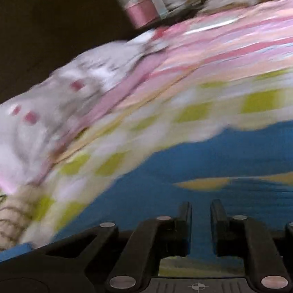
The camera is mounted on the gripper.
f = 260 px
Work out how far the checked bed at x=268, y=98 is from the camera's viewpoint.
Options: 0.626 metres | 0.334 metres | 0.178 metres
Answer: 0.334 metres
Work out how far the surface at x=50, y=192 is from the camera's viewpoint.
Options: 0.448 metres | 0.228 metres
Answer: 0.448 metres
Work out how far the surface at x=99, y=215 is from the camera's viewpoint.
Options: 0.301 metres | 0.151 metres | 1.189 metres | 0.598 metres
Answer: 0.301 metres
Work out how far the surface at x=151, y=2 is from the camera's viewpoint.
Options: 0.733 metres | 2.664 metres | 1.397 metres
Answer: 1.397 metres
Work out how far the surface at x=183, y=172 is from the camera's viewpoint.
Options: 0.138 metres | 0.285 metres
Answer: 0.285 metres
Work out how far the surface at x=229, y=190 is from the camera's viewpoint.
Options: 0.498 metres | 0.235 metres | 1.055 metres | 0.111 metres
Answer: 0.235 metres
